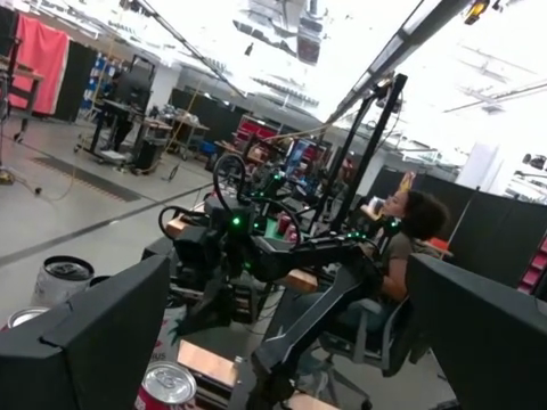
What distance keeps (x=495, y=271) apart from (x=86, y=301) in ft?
13.51

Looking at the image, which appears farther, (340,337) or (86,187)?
(86,187)

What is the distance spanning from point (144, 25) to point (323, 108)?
284.3 cm

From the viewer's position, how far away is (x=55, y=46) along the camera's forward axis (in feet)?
16.41

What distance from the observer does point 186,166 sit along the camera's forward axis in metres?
6.03

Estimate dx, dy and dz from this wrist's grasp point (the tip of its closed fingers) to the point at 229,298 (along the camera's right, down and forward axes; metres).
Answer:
(-0.063, 0.103, 0.371)

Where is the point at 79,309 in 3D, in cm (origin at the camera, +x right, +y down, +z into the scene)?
(-3.8, 2.0, 6.9)

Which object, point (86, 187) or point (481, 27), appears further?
point (86, 187)

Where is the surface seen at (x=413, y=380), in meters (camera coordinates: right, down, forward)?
(1.094, 1.384, 2.921)

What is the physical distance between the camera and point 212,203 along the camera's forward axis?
0.56m

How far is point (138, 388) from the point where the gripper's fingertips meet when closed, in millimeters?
51

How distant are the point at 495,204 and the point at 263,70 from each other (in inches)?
134.07

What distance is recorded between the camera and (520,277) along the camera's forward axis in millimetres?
3276

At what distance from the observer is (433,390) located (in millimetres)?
2944

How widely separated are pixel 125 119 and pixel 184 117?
854 millimetres

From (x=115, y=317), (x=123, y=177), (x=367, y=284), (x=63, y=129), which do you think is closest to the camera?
(x=115, y=317)

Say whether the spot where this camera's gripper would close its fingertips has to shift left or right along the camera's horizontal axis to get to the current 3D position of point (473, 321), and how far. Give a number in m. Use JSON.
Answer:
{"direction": "right", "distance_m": 0.038}

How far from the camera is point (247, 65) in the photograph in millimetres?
5300

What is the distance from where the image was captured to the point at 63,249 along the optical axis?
275.1cm

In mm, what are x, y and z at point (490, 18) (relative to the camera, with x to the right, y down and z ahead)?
(1923, -1655, 3343)

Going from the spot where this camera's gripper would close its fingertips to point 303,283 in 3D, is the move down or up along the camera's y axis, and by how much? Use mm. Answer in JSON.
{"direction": "down", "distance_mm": 344}

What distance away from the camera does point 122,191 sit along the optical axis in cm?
460.4

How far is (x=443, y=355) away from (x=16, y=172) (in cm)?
465.5

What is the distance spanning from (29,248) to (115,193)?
1.96 meters

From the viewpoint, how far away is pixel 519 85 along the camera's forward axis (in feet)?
13.30

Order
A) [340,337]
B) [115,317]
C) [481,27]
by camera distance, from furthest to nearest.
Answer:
[481,27], [340,337], [115,317]

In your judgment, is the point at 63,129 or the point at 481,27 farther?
the point at 63,129
